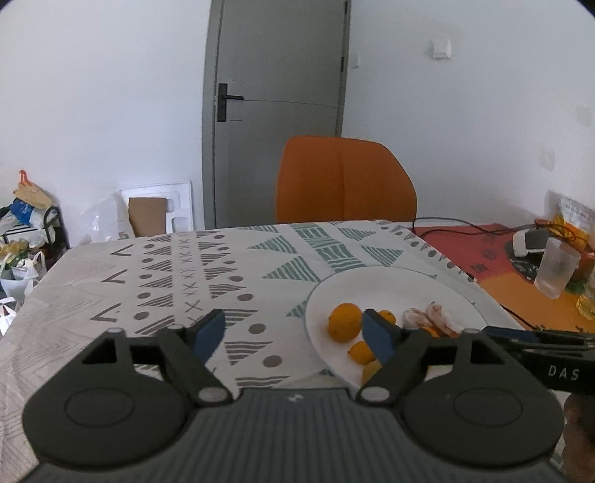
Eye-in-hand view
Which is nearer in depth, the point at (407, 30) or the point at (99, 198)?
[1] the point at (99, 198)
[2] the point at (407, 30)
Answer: [2] the point at (407, 30)
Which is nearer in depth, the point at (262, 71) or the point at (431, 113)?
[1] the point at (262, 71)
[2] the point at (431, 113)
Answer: [2] the point at (431, 113)
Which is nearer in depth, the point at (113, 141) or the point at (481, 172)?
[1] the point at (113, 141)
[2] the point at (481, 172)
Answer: [2] the point at (481, 172)
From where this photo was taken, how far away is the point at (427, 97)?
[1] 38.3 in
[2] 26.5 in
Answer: [1] 38.3 in
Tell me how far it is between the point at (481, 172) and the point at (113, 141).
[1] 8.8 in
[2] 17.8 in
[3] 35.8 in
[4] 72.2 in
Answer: [4] 72.2 in
